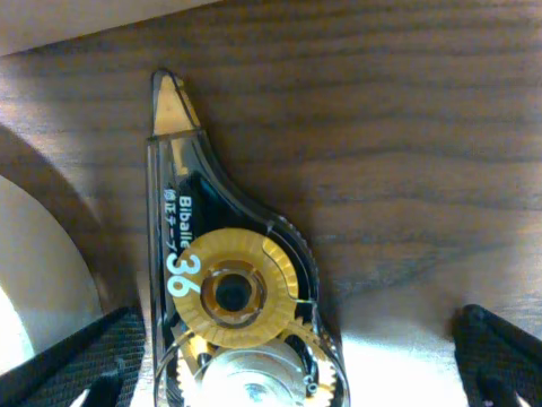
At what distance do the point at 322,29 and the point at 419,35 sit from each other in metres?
0.02

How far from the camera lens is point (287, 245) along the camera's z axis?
83 mm

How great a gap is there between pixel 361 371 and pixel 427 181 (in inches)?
2.17

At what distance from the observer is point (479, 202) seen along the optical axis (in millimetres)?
87

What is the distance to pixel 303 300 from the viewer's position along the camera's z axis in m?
0.08

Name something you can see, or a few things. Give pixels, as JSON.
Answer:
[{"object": "clear correction-tape dispenser", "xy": [226, 282]}]

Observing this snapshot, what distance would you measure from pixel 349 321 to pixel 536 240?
0.05 m

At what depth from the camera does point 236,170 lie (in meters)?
0.09

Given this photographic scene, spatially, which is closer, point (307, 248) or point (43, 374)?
point (43, 374)

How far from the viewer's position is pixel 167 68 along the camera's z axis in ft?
0.28

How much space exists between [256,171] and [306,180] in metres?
0.01

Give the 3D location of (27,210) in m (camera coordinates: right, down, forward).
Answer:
(-0.059, 0.002, 0.093)

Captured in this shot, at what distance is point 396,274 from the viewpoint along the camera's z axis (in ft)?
0.30

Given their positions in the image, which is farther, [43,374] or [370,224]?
[370,224]

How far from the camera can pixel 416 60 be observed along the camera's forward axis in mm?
81

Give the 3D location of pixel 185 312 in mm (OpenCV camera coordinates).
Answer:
(-19, 25, 84)

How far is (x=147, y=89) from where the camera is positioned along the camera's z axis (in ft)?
0.29
